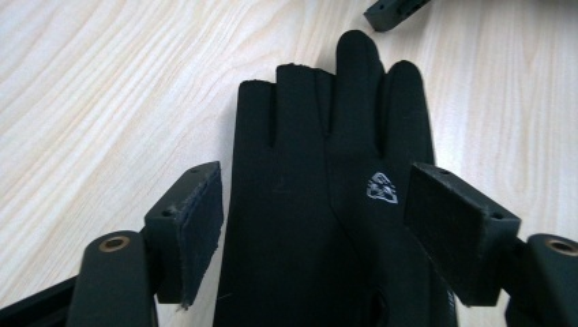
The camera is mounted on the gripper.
Operator: what is distance between the glove located at column 327, row 136 and pixel column 177, row 64
Roughly is fine. Don't use digits.
Robot: Four inches
Operator: Is pixel column 500, row 116 nearer to the camera than the glove located at column 327, row 136, or the other way round?
Robot: The glove located at column 327, row 136
Operator: Would you say pixel column 562, row 150 or pixel column 240, row 188 is farther from the camera?
Robot: Pixel column 562, row 150
